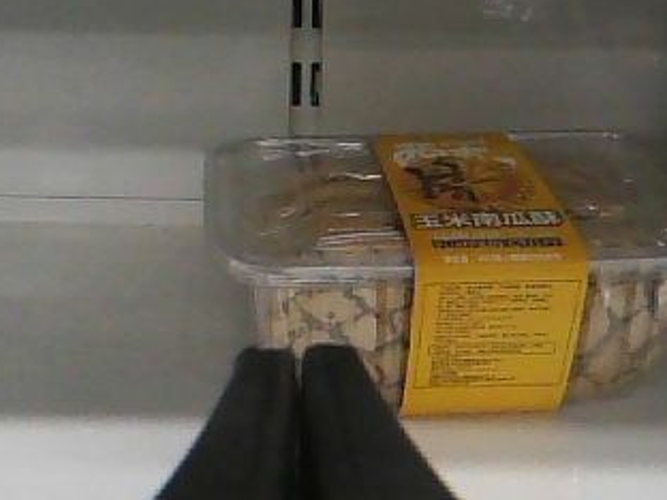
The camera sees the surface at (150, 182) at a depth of 0.66m.
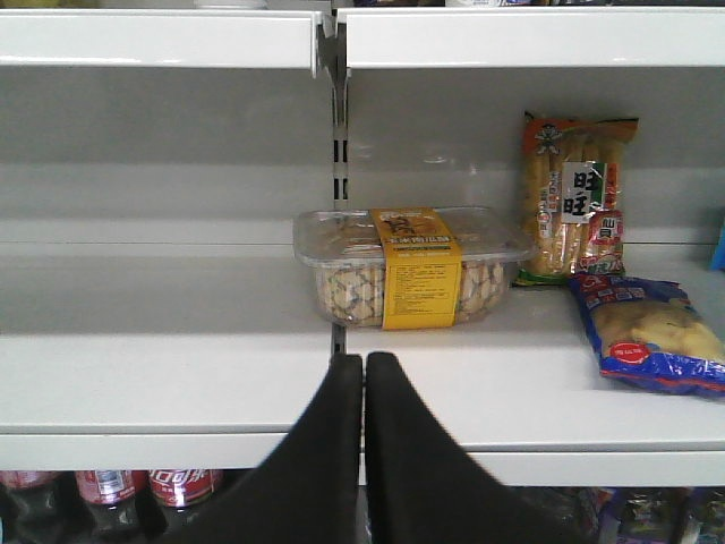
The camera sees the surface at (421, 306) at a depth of 0.55m.
